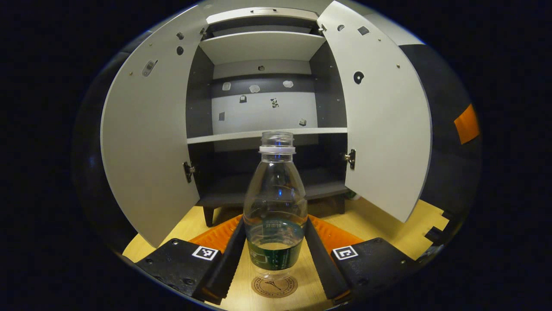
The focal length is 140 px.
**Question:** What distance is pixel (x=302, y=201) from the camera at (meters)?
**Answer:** About 0.108 meters.

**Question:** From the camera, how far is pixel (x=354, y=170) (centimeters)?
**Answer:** The depth is 34.1 centimeters.

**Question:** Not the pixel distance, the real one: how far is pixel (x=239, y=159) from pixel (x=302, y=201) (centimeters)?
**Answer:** I'd say 49.3 centimeters.

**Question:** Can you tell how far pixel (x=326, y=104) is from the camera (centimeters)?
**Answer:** I'd say 50.0 centimeters.

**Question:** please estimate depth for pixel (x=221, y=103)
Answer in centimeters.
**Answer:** About 55.1 centimeters from the camera.

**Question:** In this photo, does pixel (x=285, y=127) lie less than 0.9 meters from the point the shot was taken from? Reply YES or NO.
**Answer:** YES

